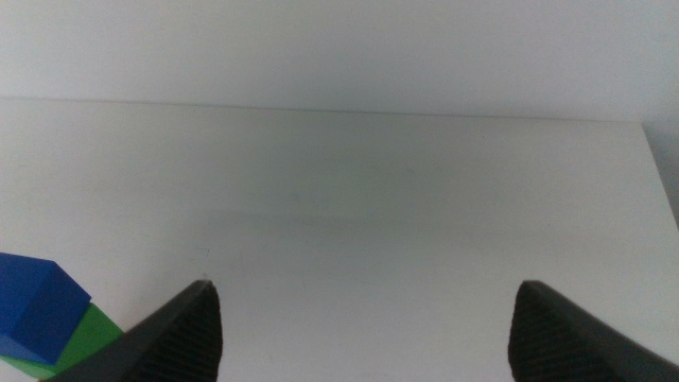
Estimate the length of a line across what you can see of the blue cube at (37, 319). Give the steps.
Physical size: about 6.1 cm
Endpoints: (31, 360), (47, 260)
Size in pixels = sqrt((47 - 31)^2 + (360 - 260)^2) = 101 px
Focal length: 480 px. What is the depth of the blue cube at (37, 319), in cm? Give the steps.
Depth = focal length * physical size / size in pixels = 480 * 6.1 / 101 = 29.0 cm
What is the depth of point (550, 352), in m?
0.099
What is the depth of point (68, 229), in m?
0.511
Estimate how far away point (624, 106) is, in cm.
56.8
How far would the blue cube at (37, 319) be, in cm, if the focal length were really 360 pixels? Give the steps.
Depth = focal length * physical size / size in pixels = 360 * 6.1 / 101 = 21.7 cm
